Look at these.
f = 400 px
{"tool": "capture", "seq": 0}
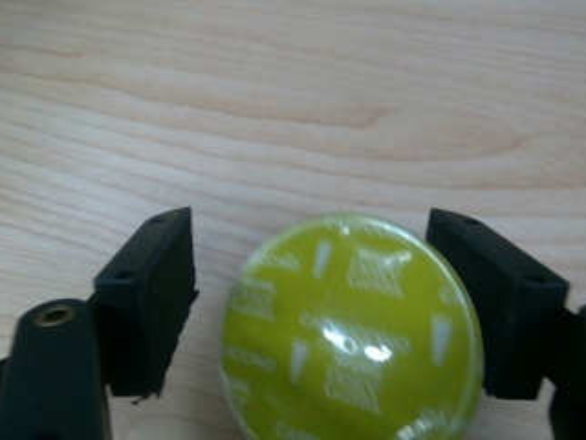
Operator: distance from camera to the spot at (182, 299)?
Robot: 8.9 centimetres
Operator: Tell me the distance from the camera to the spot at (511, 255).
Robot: 7.7 centimetres
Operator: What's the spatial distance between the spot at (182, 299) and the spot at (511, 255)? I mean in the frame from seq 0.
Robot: 6.8 centimetres
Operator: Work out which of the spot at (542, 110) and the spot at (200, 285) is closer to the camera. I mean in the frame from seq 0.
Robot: The spot at (200, 285)
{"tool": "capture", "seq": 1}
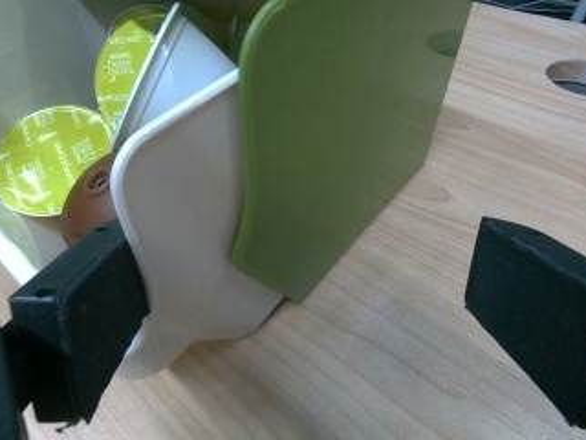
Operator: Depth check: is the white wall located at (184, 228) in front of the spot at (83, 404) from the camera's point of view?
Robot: No
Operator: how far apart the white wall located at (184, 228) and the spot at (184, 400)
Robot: 9.8 centimetres
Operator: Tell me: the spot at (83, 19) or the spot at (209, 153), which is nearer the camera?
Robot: The spot at (209, 153)
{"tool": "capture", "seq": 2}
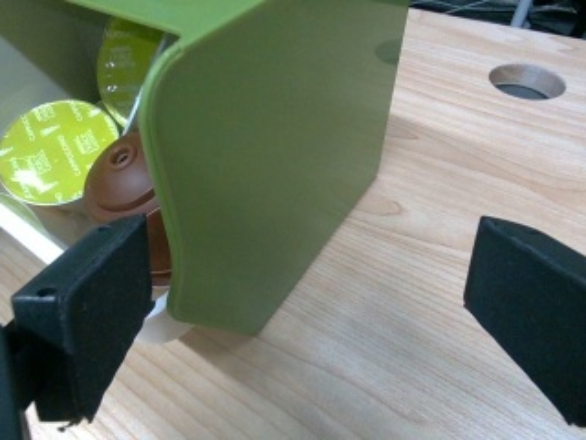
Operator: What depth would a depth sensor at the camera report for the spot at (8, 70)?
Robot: 16.1 centimetres
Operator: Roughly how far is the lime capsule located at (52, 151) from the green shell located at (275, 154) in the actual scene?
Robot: 11.2 centimetres
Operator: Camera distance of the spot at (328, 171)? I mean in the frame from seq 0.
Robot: 14.4 centimetres
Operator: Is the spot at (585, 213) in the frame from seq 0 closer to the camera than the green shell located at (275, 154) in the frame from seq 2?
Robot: No
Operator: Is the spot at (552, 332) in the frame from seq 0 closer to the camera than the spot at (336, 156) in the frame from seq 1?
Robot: Yes
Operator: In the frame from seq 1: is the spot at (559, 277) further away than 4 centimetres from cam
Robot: Yes
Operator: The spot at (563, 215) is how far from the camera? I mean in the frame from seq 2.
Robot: 21.1 centimetres
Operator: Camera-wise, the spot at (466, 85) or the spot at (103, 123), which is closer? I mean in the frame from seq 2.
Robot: The spot at (103, 123)
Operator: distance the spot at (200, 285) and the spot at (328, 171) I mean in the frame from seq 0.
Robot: 6.0 centimetres
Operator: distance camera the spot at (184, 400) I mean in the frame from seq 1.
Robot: 15.2 centimetres
